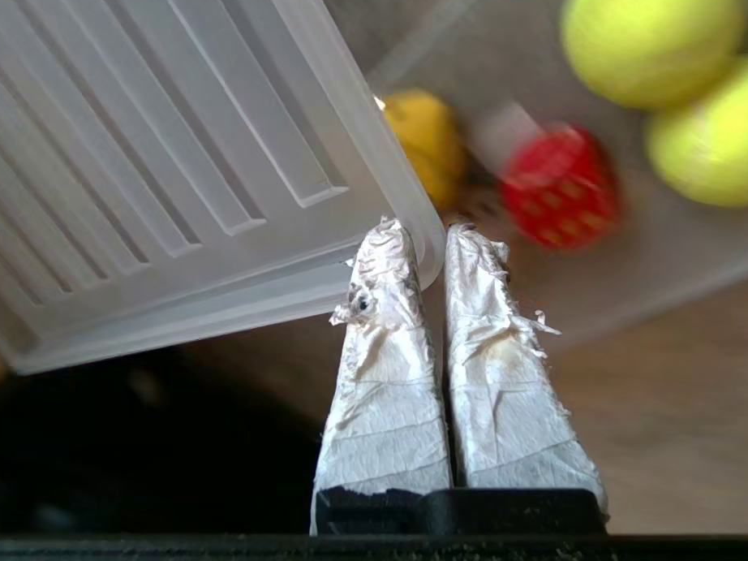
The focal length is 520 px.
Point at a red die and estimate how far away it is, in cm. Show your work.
Location: (559, 188)
Edge pixels: (535, 139), (583, 245)
Size in the image = sqrt((583 - 535)^2 + (245 - 139)^2) = 116 px
True size ≈ 6.1 cm
Depth = focal length * true size / size in the image = 520 * 6.1 / 116 = 27.3 cm
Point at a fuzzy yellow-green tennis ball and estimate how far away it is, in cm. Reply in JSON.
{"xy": [652, 28], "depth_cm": 19.6}
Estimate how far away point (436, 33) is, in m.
0.271
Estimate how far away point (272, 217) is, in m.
0.191
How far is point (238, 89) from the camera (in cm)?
16.8
